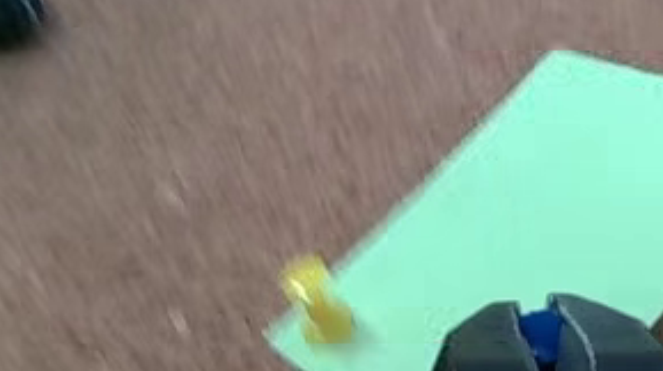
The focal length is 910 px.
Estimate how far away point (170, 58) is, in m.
0.170
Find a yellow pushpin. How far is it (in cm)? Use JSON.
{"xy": [317, 305], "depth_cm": 12.4}
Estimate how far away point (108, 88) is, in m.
0.164
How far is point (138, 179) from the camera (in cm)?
15.0
